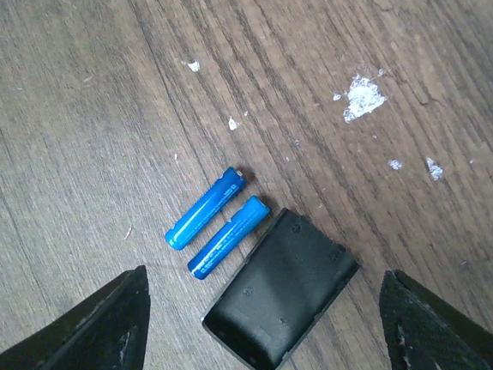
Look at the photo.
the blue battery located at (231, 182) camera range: 14.3 centimetres
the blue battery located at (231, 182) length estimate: 4.4 centimetres
